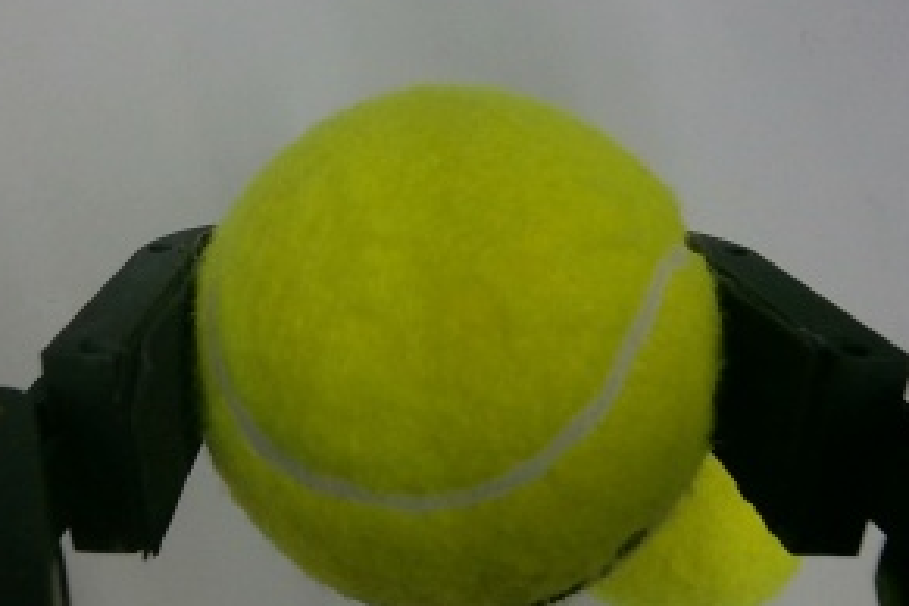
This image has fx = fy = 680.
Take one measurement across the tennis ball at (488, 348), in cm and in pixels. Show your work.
Physical size ≈ 5.8 cm
Edge pixels: (201, 348), (716, 348)
Size in pixels = 716 - 201 = 515 px
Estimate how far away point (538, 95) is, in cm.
19.7
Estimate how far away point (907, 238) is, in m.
0.22
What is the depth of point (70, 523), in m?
0.07
